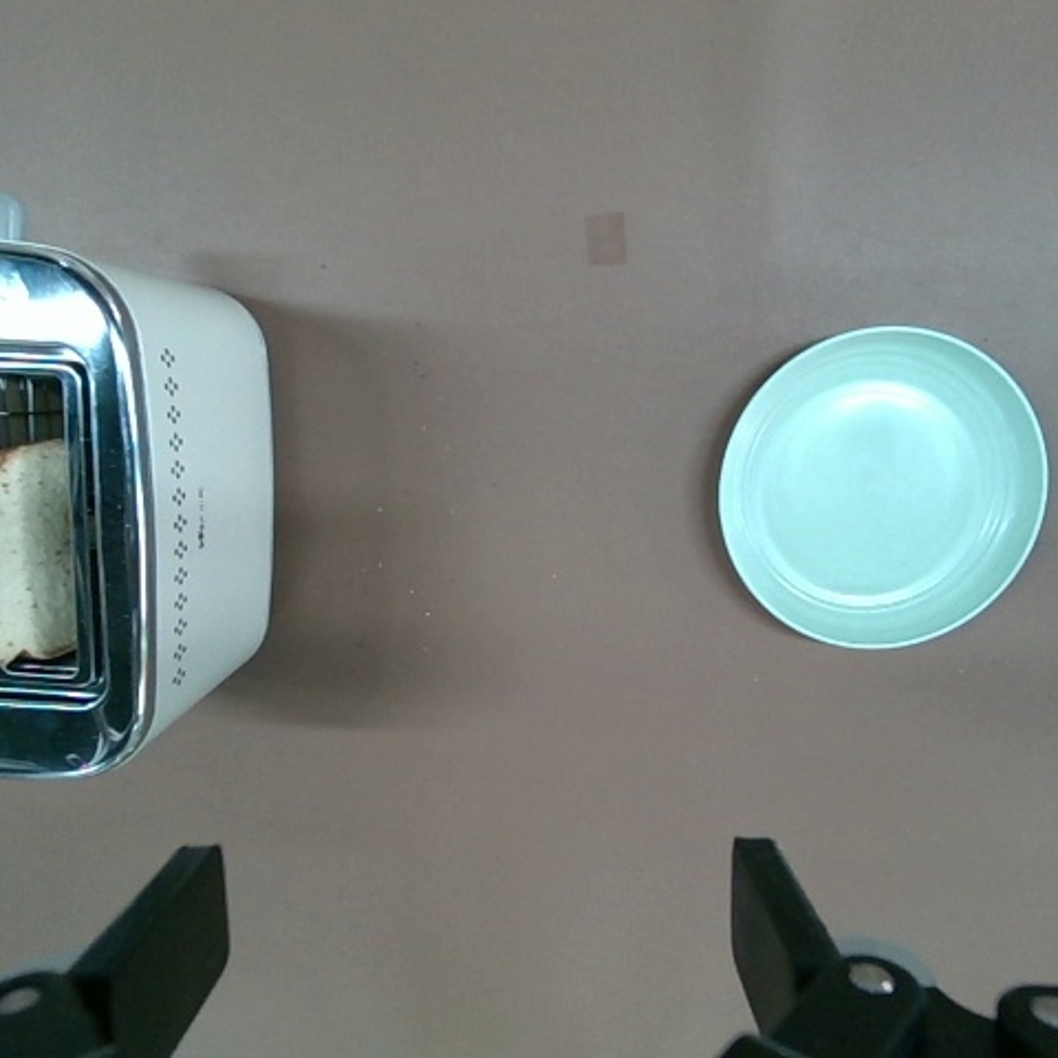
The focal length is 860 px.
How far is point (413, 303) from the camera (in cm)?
53.5
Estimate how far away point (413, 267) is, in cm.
53.2
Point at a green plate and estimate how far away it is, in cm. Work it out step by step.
Location: (887, 483)
Opposite edges: (719, 488), (1048, 488)
Span in the image = 1048 - 719 = 329 px
True span ~ 20.1 cm
Distance from the camera = focal length * true span / span in the image = 860 * 20.1 / 329 = 52.5 cm
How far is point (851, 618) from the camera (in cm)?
54.6
